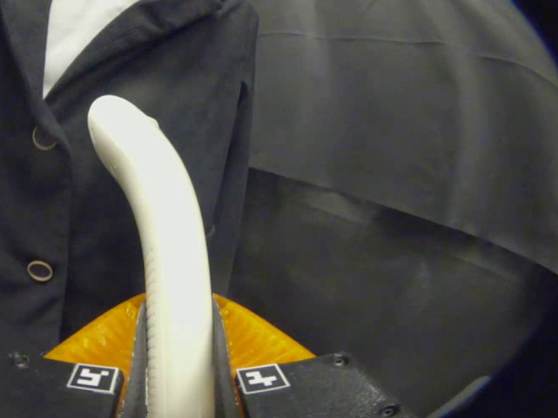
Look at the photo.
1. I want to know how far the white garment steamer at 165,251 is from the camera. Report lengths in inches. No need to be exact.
4 inches.
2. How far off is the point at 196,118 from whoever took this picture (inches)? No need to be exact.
8 inches.
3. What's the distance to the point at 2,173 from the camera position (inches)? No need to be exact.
4 inches.
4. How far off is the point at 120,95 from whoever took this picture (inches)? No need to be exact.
6 inches.
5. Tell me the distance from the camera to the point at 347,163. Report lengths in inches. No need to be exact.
19 inches.
